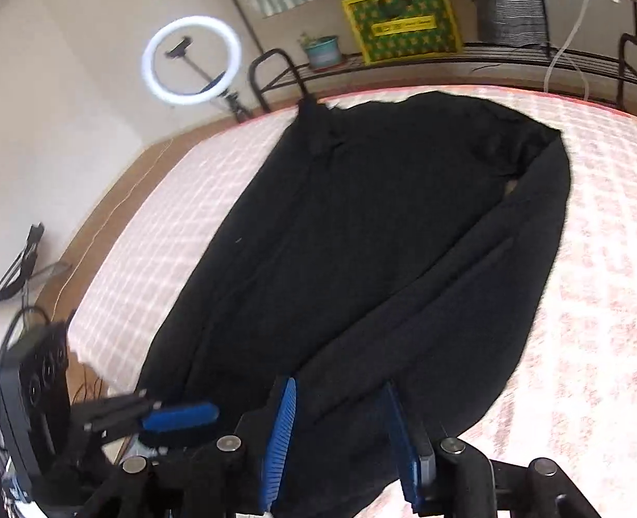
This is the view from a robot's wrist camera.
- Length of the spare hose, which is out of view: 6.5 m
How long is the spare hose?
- 6.5 m
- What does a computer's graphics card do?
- It produces the images shown on the screen.
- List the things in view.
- Black garment, checked cloth, ring light, plant pot, green and yellow item, black metal frame, gripper fingers, cables
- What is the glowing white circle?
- It is a ring light.
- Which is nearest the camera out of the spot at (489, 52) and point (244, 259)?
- It looks like point (244, 259) is nearer.
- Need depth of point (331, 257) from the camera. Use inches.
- Close to 11.0 inches.
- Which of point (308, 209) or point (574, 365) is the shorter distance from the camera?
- Looks like point (574, 365).
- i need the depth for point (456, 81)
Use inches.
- It's 43.9 inches away.
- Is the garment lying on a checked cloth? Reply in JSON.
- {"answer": "yes"}
